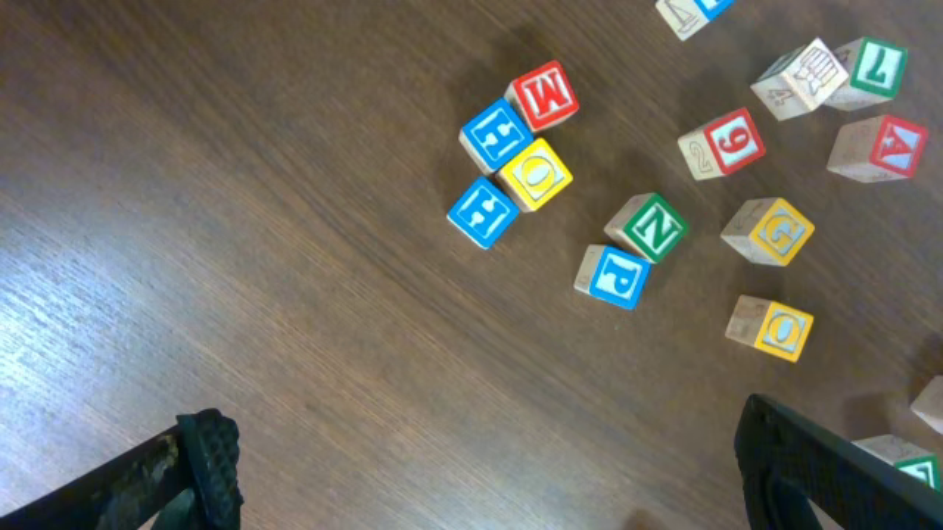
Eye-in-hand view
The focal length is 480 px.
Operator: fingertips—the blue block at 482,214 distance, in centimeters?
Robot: 18.7 cm.
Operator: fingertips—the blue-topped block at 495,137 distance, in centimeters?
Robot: 20.4 cm.
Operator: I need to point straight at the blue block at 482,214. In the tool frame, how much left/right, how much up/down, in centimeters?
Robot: 0.6 cm to the right and 2.1 cm down.
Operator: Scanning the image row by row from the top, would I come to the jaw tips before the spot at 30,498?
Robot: Yes.
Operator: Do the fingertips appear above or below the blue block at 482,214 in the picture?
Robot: Below.
